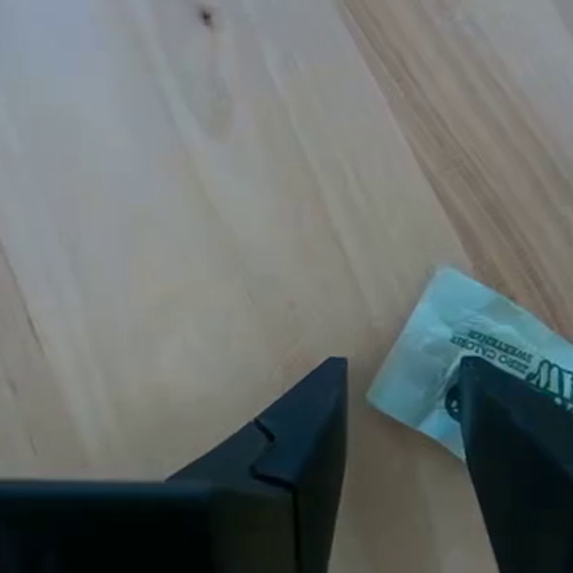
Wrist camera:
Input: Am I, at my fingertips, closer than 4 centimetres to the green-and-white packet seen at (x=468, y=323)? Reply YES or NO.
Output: YES
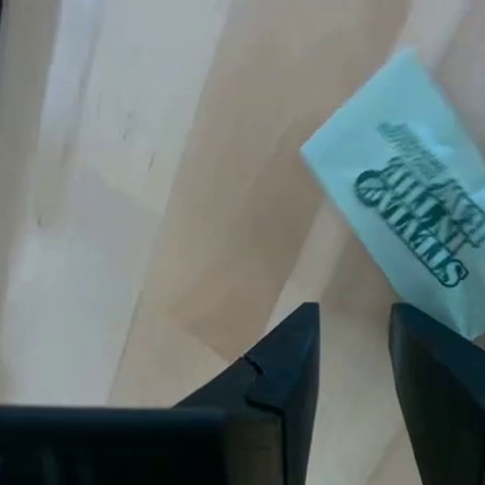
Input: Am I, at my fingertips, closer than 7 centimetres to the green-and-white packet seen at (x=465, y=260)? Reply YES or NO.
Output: YES
